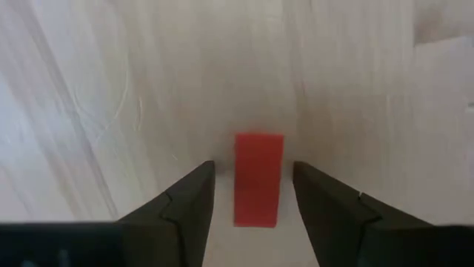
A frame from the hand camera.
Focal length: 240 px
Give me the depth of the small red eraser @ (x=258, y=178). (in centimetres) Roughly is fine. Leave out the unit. 11
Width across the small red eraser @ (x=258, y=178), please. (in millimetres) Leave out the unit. 21
